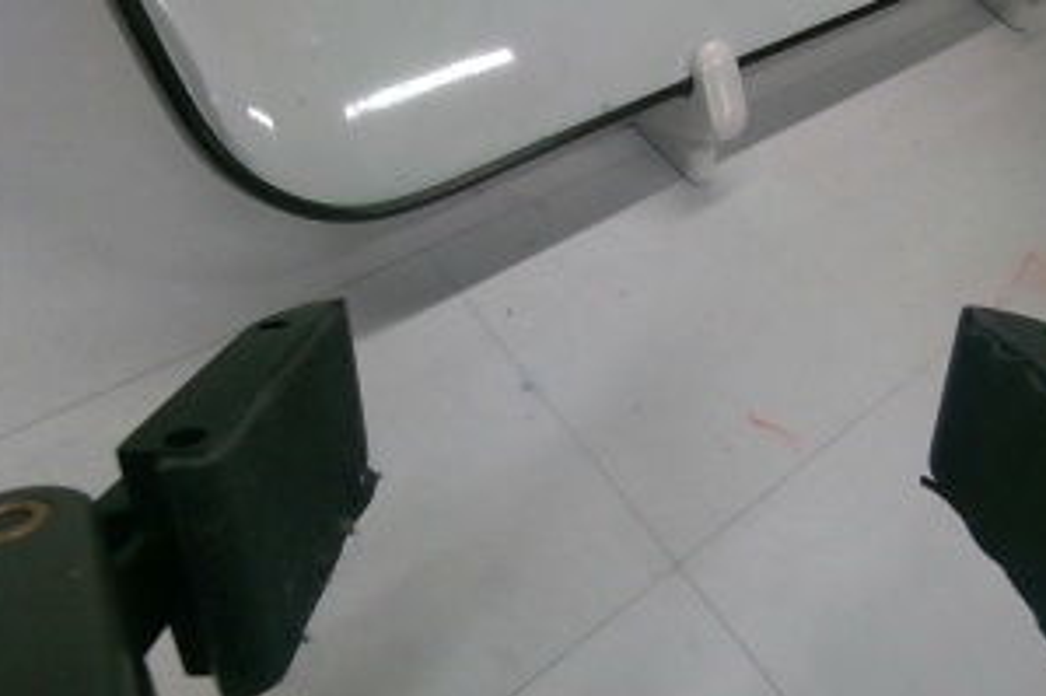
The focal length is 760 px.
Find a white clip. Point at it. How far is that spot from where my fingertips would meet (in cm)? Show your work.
Where the fingertips would meet: pixel (639, 387), depth ≈ 10.8 cm
White clip: pixel (690, 124), depth ≈ 19.2 cm
Ahead = object depth − fingertip depth = 19.2 − 10.8 = 8.4 cm
Right of the fingertips ≈ 1.7 cm
Down from the fingertips ≈ -7.0 cm
Straight-line distance = √(ahead² + right² + down²) = √(8.4² + 1.7² + (-7.0)²) = 11.1 cm
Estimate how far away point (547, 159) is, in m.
0.20
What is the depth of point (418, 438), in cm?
15.7
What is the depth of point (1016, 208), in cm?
23.5
